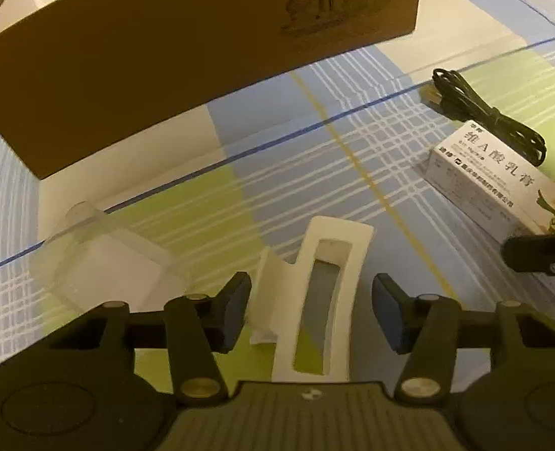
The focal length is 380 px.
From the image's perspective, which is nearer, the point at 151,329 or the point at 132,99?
the point at 151,329

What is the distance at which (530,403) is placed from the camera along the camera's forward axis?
49 millimetres

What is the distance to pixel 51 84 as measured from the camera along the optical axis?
0.192 meters

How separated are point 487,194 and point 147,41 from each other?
0.214 meters

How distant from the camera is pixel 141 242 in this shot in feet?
0.691

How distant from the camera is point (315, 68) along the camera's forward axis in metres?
0.268

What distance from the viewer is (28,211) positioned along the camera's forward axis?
0.235 meters

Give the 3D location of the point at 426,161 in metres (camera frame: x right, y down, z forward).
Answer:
(0.090, -0.038, 0.213)

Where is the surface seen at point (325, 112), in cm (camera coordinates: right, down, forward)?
(3.2, -7.6, 24.3)

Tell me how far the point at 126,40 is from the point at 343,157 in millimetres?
153

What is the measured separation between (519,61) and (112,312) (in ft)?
1.112

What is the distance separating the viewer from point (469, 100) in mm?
211

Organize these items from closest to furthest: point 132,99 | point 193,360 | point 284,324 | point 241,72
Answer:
point 193,360
point 284,324
point 132,99
point 241,72

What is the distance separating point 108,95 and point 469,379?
264 mm

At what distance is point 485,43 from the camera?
0.265 m

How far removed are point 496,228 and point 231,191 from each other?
15.2 centimetres

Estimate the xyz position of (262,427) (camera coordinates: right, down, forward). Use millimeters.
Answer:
(-3, 33, 55)

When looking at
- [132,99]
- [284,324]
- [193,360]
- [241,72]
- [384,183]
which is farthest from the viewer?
[241,72]

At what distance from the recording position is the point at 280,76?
0.268m

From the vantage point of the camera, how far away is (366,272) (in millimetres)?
185

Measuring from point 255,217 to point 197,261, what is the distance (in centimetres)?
4.1

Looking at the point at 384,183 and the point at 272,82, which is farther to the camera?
the point at 272,82

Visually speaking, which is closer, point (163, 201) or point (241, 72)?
point (163, 201)
